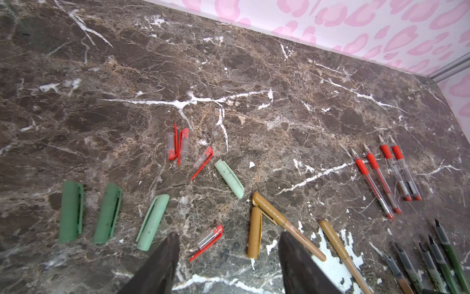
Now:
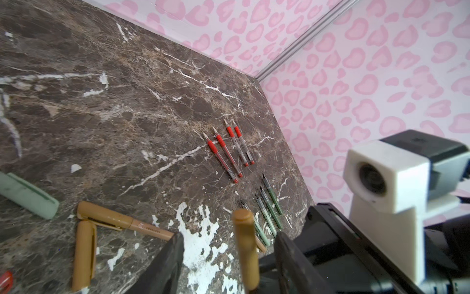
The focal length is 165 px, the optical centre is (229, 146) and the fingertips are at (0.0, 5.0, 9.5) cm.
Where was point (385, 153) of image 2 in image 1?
out of view
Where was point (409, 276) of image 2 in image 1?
out of view
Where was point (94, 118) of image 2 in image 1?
[263, 127]
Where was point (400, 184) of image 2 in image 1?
out of view
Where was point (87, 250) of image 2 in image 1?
[257, 230]
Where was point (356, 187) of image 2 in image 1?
out of view
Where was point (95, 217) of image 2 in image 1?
[262, 207]
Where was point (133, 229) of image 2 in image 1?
[284, 228]
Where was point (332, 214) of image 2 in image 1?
out of view
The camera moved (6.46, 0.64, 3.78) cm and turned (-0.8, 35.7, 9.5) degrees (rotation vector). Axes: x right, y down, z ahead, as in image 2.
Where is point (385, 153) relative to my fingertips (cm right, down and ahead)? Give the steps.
In image 1: out of view, so can't triangulate
Depth by eye: about 9.5 cm
Right of the camera = (x - centre x) * depth / focal length = (385 - 229) * 9.5 / 165 = 9.0 cm
Down from the camera = (y - centre y) * depth / focal length = (153 - 146) * 9.5 / 165 = 0.4 cm
From the fingertips = (right, down, depth) - fingertips = (9.0, 0.4, 9.5) - (0.0, 5.0, 9.5) = (9.0, -4.6, 0.0) cm
Between the fingers? no
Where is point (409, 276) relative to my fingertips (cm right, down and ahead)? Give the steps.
In image 1: out of view, so can't triangulate
Depth by eye: about 9.9 cm
Right of the camera: about 10.9 cm
Down from the camera: about 7.4 cm
From the fingertips = (right, down, depth) - fingertips = (10.9, 7.4, 9.9) - (0.0, 5.0, 9.5) = (10.9, 2.4, 0.4) cm
Between the fingers? no
